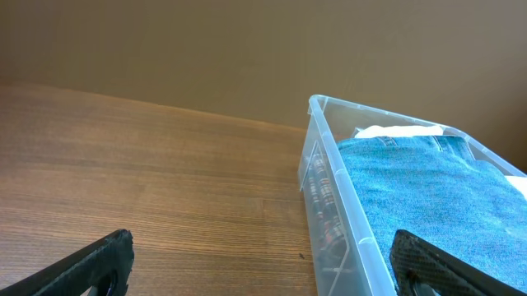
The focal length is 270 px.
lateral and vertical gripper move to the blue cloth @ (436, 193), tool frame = 155 mm to the right / 68 mm down
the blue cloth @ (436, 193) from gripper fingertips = 210 mm
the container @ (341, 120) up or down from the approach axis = down
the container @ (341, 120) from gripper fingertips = 391 mm
